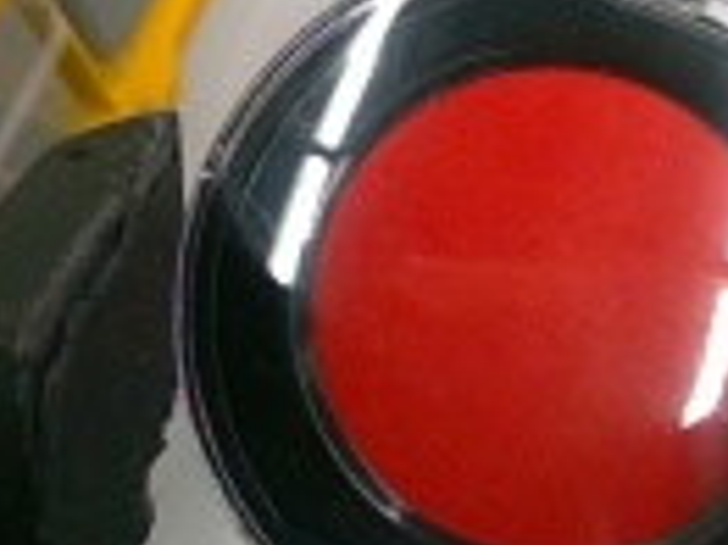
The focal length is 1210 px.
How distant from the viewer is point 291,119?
0.089 metres

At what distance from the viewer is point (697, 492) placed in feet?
0.274

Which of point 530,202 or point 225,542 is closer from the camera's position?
point 530,202

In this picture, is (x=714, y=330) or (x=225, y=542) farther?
(x=225, y=542)

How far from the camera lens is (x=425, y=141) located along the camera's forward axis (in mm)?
88

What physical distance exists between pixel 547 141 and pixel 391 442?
2.4cm

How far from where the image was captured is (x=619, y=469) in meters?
0.084

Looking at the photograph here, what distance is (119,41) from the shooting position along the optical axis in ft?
0.991

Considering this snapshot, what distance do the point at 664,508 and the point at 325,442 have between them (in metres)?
0.024

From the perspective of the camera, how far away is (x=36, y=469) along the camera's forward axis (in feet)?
0.230

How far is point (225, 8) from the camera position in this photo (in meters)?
0.350

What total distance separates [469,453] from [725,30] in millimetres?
36

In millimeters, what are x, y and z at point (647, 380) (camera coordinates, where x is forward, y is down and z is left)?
(84, 7, -20)

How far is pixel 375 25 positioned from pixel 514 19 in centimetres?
1.0

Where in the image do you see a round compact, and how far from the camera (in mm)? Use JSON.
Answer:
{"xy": [552, 314], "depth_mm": 85}

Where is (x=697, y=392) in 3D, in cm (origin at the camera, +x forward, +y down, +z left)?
(8.4, 0.8, -2.3)

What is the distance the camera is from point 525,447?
0.277 ft
